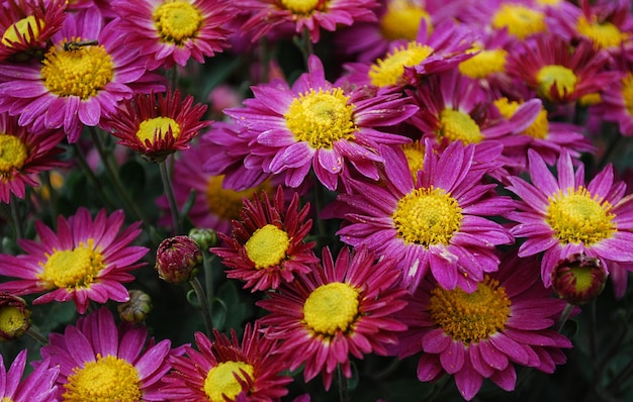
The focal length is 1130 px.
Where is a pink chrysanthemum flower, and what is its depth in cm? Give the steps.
Location: (319, 126)
Edge pixels: (228, 114), (416, 110)
Size in the image = √((416 − 228)² + (114 − 110)²) = 188 px
Physical size ≈ 5.1 cm
Distance = focal length × physical size ÷ size in the image = 1130 × 5.1 ÷ 188 = 30.7 cm
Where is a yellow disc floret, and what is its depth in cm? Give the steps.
Location: (470, 311)
Edge pixels: (430, 314), (509, 307)
Size in the image = √((509 − 430)² + (314 − 307)²) = 79 px
Physical size ≈ 2.1 cm
Distance = focal length × physical size ÷ size in the image = 1130 × 2.1 ÷ 79 = 30.0 cm
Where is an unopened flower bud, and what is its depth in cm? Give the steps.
Location: (578, 279)
Edge pixels: (552, 285), (606, 272)
Size in the image = √((606 − 552)² + (285 − 272)²) = 56 px
Physical size ≈ 1.4 cm
Distance = focal length × physical size ÷ size in the image = 1130 × 1.4 ÷ 56 = 28.2 cm
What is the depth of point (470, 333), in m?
0.29
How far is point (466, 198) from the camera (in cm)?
29.5
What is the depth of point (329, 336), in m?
0.27
